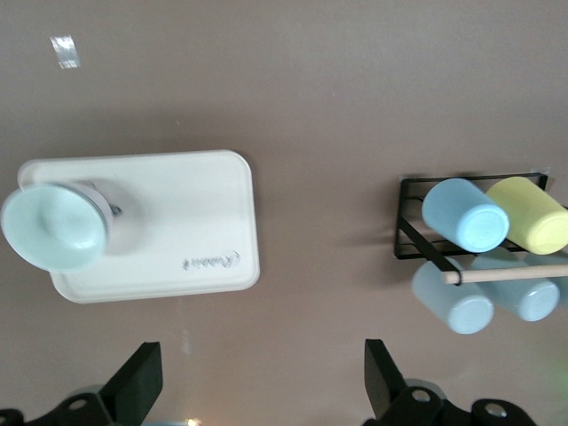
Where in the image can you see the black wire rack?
(410,240)

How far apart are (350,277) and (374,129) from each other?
240mm

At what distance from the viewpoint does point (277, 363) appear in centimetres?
62.1

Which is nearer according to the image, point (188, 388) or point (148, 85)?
point (148, 85)

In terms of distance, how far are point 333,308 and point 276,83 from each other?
14.58 inches

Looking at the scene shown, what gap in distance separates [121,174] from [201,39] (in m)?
0.21

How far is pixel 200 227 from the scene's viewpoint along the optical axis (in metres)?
0.51

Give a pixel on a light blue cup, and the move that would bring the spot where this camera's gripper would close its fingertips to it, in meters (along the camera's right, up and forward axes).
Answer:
(466, 216), offset (0.207, 0.063, 0.210)

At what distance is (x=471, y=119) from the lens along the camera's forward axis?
489 mm

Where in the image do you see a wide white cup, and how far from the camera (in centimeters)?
(53, 226), 46.8 centimeters

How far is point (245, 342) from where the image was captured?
59.6 centimetres

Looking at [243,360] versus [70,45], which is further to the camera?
[243,360]

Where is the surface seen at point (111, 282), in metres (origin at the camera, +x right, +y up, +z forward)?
(-0.271, -0.102, 0.528)

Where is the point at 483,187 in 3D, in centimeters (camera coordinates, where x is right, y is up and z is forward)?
(30.4, 4.5, 53.0)

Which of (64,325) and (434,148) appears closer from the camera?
(434,148)

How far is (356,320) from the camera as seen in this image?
603 mm

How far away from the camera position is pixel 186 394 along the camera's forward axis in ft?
2.06

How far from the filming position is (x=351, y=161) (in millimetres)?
496

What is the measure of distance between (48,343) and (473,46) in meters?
0.78

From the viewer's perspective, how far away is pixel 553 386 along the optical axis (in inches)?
28.20

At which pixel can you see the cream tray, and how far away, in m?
[178,223], 0.503 m
